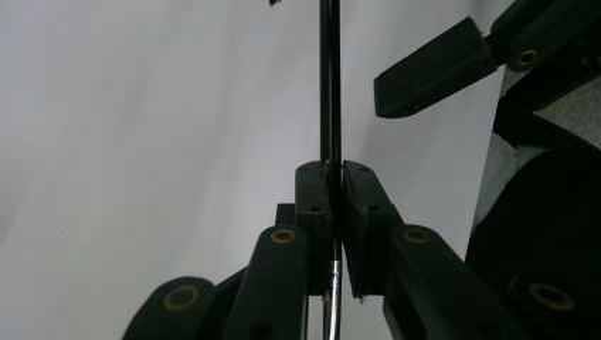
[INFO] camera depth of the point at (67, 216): 17.8 cm
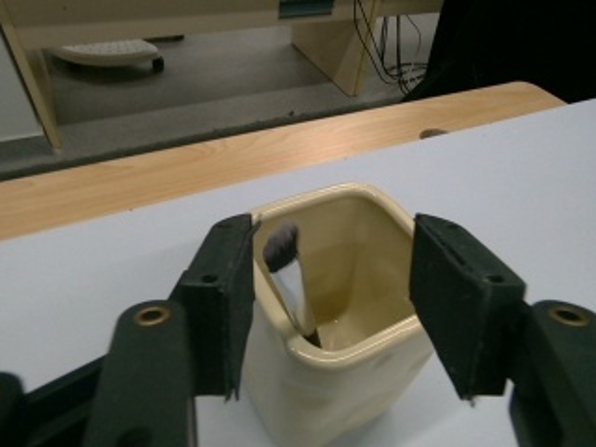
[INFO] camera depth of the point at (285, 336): 13.8 cm
